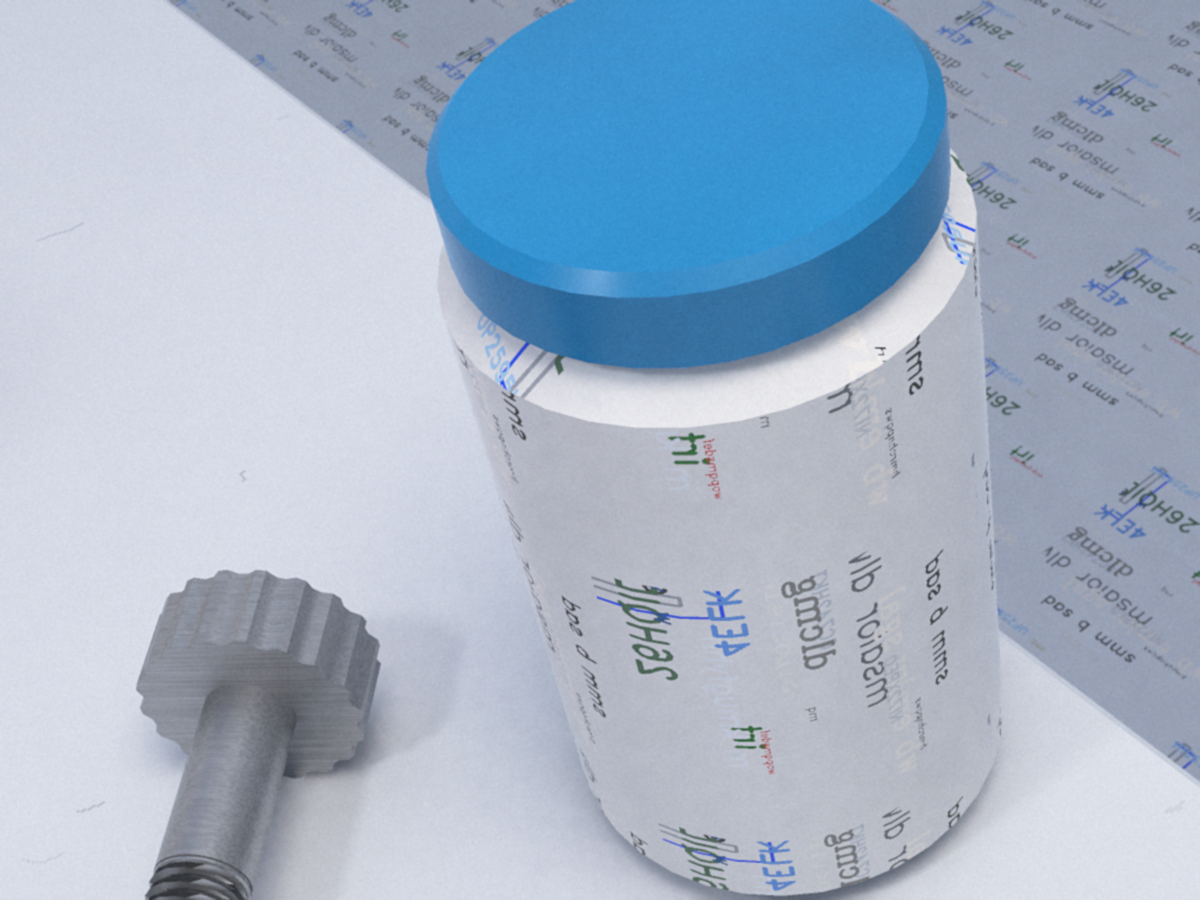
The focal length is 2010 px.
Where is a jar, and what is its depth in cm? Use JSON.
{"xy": [736, 420], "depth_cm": 23.4}
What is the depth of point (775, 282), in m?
0.22
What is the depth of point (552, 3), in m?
2.16
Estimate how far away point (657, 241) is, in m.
0.23
